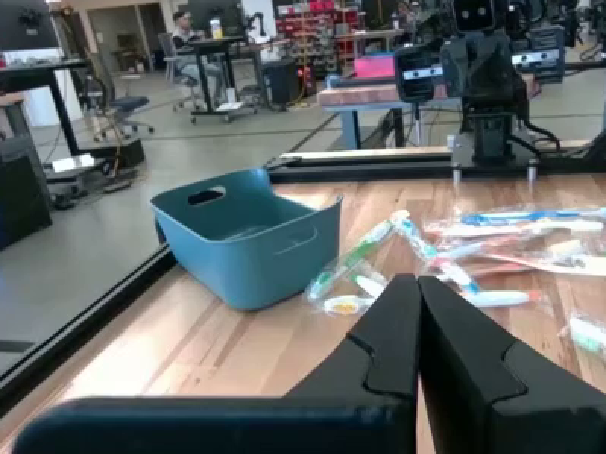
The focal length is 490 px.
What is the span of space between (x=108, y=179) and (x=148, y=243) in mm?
1667

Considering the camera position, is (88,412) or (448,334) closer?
(88,412)

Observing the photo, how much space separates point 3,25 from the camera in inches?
146.47

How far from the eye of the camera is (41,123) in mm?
5260

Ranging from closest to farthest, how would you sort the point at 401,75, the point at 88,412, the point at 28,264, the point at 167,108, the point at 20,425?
the point at 88,412 < the point at 20,425 < the point at 401,75 < the point at 28,264 < the point at 167,108

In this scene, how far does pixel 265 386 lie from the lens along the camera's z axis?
370mm

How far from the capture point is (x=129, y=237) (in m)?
3.268

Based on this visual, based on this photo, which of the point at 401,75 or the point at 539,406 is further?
the point at 401,75

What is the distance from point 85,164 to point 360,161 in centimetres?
410.3

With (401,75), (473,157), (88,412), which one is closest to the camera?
(88,412)

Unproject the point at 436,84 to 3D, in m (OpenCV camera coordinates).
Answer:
(0.159, -0.169, 0.564)

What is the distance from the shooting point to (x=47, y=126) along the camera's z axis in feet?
17.292

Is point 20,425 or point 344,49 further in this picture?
point 344,49

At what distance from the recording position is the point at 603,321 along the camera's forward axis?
0.359 meters

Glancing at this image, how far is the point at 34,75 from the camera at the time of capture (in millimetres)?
3802

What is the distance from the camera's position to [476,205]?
2.005 ft

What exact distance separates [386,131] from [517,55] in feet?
7.279

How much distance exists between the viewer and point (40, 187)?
3635 millimetres

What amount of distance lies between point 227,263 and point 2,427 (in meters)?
0.195

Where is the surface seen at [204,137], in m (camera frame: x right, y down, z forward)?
(-1.006, -0.940, 5.336)

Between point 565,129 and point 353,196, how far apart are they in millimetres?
3176

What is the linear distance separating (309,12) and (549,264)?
206.52 inches

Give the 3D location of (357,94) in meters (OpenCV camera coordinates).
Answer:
(0.206, -0.488, 1.802)
